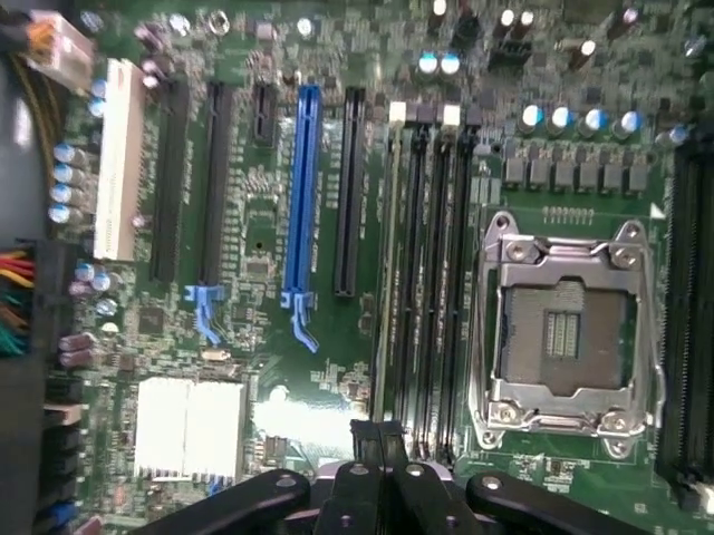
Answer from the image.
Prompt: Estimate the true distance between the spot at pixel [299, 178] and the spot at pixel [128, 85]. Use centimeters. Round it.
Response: Around 8 cm.

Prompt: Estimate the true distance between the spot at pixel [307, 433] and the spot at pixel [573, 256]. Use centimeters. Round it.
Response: Around 14 cm.

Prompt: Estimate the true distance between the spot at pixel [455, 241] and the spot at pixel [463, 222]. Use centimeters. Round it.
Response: Around 1 cm.

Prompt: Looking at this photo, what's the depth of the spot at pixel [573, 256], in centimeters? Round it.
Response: 18 cm, roughly.

